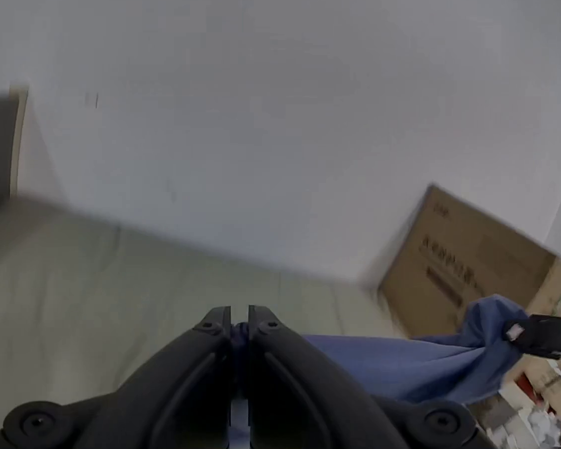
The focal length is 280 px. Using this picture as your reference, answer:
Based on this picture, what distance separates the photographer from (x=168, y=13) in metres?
0.626

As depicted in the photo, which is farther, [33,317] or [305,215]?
[305,215]

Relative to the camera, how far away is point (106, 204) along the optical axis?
824 millimetres

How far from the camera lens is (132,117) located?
733mm

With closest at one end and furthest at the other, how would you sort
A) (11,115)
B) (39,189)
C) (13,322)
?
(13,322), (11,115), (39,189)

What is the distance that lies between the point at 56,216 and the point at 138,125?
0.398 metres

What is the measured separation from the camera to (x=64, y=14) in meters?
0.531

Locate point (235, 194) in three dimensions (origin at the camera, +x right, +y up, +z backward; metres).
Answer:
(-0.144, 0.097, -0.904)

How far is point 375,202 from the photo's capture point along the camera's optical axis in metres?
1.027

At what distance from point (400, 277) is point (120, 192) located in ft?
3.607

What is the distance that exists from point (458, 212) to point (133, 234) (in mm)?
1113

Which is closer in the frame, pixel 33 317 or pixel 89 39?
pixel 33 317

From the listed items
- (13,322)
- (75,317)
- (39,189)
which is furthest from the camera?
(39,189)

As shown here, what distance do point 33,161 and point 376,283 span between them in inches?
56.37

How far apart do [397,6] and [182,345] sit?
1.114 metres

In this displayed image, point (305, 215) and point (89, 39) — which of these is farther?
point (305, 215)

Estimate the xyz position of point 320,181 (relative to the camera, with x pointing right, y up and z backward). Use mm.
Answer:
(136, 143, -946)

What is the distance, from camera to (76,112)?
68.0cm

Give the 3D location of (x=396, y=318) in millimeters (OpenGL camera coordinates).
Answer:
(444, -359, -999)

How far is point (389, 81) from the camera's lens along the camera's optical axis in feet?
2.776

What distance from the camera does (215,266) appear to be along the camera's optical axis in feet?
2.838

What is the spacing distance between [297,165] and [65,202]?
2.671ft

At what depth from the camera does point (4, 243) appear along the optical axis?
1.592 ft
